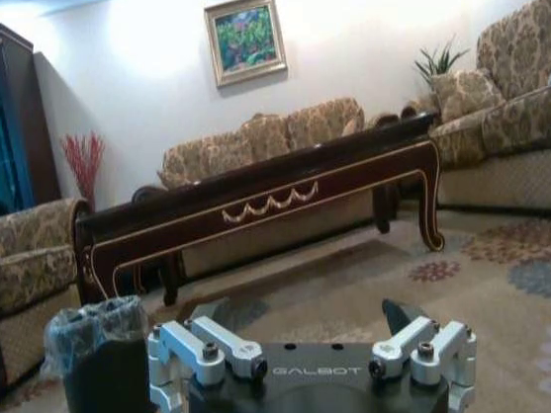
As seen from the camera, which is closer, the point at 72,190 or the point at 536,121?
the point at 536,121

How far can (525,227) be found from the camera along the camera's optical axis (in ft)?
4.64

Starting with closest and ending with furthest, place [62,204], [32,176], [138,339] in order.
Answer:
1. [138,339]
2. [62,204]
3. [32,176]

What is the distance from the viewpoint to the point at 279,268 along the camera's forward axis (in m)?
2.19

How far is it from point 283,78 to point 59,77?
2.33m

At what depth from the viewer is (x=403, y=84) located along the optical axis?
3.53 m

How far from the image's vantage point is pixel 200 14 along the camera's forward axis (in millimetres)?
3453

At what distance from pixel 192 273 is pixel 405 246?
1651mm

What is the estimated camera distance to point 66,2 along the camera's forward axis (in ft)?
11.15

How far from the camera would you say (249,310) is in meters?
1.56

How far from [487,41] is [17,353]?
322.0 cm

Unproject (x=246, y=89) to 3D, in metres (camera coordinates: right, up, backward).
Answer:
(-0.307, 0.955, -3.482)

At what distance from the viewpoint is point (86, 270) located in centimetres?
204.2

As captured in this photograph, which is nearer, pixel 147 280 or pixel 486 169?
pixel 486 169

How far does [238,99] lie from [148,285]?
1689mm

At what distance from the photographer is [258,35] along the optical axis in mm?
3474

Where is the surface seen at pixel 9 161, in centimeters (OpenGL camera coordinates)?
(-246.6, 31.5, -307.0)

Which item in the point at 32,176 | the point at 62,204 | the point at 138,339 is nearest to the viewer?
the point at 138,339

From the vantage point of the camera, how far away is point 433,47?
11.606 feet

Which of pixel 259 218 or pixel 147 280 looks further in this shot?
pixel 147 280

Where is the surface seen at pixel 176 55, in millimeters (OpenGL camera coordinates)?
(-1050, 1209, -3449)

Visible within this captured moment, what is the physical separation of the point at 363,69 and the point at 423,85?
695 mm

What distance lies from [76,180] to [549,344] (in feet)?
12.03
